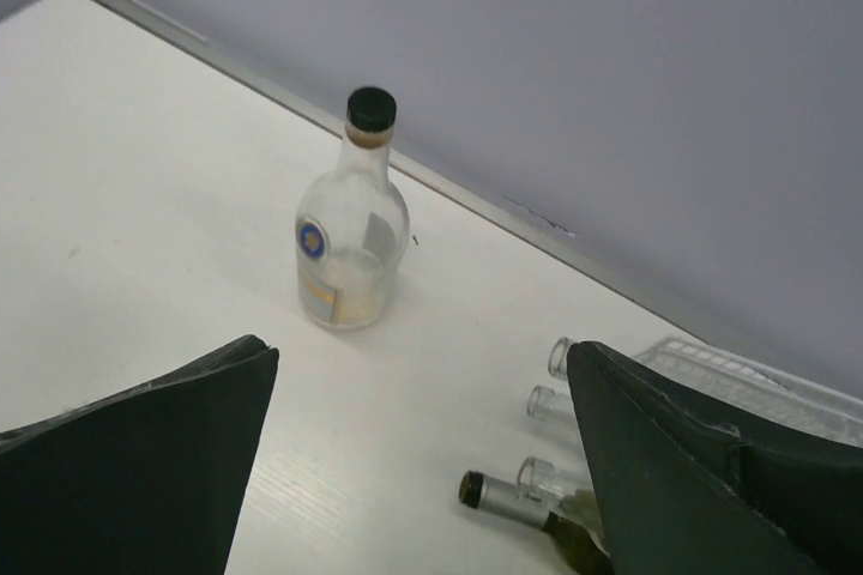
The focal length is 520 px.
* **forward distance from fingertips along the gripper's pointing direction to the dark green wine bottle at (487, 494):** 2.0 inches.
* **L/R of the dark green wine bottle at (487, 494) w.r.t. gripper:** Right.
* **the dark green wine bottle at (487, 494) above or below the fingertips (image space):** Below.
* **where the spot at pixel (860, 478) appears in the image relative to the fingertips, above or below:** Below.
